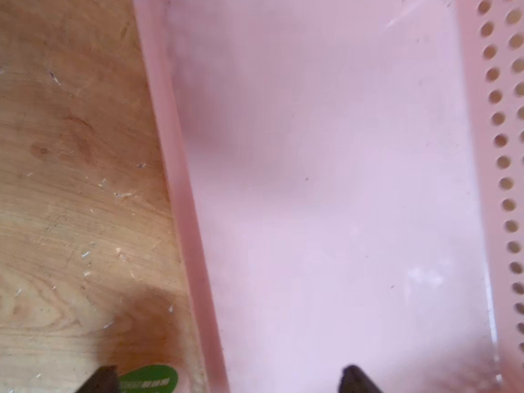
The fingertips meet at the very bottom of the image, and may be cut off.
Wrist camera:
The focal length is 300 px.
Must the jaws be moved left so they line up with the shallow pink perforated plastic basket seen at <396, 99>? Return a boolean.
false

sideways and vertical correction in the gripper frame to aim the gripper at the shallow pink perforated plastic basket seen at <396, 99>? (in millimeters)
124 millimeters to the right; 54 millimeters up

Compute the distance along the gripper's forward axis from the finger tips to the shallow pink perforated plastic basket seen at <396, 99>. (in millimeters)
~165 millimeters

